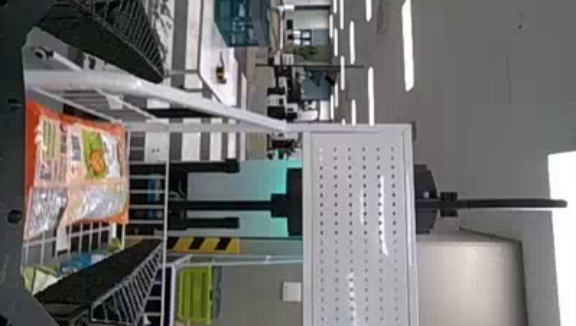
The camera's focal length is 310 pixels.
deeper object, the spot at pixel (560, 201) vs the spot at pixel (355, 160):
The spot at pixel (560, 201)
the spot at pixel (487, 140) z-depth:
243 cm
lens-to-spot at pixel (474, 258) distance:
208 cm
